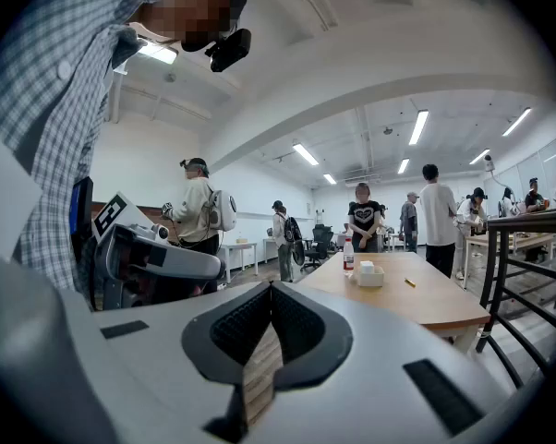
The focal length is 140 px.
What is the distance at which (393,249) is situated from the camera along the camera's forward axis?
310.2cm

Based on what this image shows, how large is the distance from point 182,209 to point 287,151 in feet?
11.396

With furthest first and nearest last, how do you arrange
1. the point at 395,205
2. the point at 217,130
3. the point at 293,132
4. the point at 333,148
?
the point at 395,205 → the point at 333,148 → the point at 293,132 → the point at 217,130

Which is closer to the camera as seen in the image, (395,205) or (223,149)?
(223,149)

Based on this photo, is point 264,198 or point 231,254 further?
point 264,198

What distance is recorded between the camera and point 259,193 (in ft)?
12.397

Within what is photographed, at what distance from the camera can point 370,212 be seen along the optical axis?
1.432 metres

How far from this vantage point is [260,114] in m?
1.365

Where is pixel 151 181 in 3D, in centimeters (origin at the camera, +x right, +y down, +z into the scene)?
(-203.8, -64.2, 170.0)

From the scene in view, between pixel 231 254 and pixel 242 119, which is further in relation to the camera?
pixel 231 254

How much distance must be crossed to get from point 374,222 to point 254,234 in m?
2.829

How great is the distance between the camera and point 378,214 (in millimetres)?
1413

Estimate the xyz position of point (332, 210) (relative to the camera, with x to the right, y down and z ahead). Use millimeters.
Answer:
(2280, -488, 5574)

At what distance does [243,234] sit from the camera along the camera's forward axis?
10.976ft

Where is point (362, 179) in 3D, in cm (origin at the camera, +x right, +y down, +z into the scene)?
(338.1, -166.6, 497.1)

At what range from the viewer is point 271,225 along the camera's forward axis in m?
4.212

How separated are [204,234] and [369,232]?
1.690 m

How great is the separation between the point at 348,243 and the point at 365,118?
3.262 meters

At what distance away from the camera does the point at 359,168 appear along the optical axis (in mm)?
4749

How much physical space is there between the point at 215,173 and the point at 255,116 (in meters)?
1.693

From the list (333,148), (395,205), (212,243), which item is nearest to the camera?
(212,243)

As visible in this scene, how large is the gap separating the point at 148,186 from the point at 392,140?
5826 millimetres

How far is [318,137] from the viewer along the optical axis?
10.327 ft
